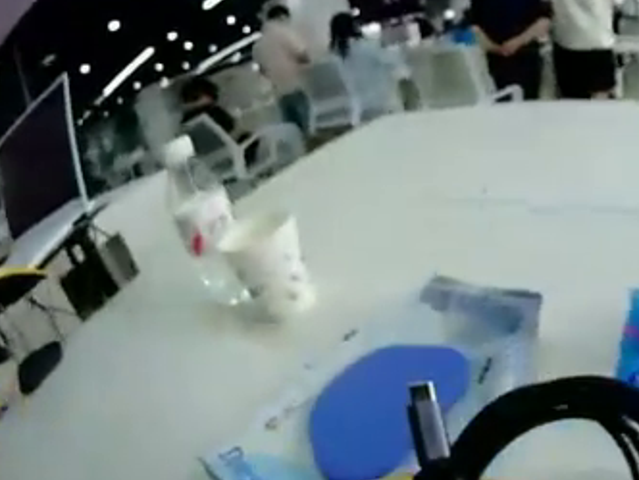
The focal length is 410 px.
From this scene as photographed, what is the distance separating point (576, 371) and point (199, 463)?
302 mm

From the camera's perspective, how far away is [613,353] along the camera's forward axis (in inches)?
8.18

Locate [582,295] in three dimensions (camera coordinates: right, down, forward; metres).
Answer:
(0.206, 0.041, 0.273)

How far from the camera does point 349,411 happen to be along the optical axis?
0.255 m

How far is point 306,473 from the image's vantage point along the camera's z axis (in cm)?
22.4

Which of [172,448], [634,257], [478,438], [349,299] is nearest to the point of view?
[478,438]

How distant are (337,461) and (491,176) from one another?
0.545m

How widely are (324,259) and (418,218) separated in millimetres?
144

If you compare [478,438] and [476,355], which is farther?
[476,355]

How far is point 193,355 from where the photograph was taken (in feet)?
1.584

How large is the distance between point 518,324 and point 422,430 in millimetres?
170

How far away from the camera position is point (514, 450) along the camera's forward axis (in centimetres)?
18.6

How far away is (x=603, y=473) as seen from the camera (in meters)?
0.143

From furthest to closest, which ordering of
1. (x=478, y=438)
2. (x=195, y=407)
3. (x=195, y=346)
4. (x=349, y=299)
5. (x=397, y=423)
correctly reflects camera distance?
(x=195, y=346) > (x=349, y=299) > (x=195, y=407) > (x=397, y=423) > (x=478, y=438)

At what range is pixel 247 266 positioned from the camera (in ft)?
1.283

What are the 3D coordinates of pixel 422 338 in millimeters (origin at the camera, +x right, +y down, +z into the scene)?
(78, 76, 301)

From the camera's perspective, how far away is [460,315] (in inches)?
11.64

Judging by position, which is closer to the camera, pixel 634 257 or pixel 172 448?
pixel 634 257

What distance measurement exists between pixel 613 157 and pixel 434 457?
2.064ft

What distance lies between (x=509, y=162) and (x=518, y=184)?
13.5 centimetres

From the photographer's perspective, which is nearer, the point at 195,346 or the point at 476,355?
the point at 476,355

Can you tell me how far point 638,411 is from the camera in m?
0.088

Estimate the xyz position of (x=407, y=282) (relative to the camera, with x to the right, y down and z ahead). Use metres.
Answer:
(0.091, 0.044, 0.415)
